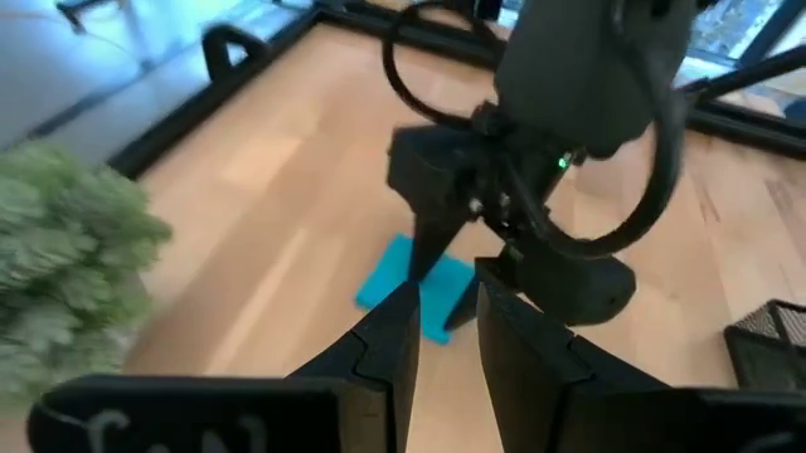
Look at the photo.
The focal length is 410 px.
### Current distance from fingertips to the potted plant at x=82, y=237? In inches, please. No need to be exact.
Approx. 7 in

